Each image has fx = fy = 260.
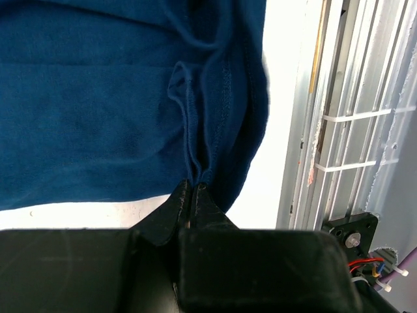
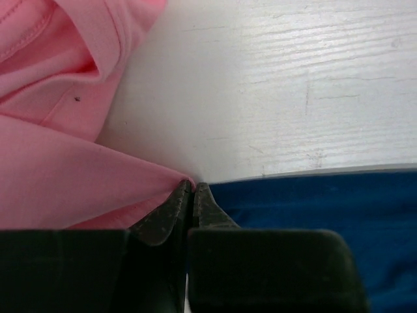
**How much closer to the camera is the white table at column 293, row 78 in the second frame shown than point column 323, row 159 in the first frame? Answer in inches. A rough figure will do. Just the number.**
4

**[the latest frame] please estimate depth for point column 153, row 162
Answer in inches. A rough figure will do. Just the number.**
6

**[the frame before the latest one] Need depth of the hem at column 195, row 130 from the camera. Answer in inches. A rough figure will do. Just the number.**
6

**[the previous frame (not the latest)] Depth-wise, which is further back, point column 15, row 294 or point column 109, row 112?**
point column 109, row 112

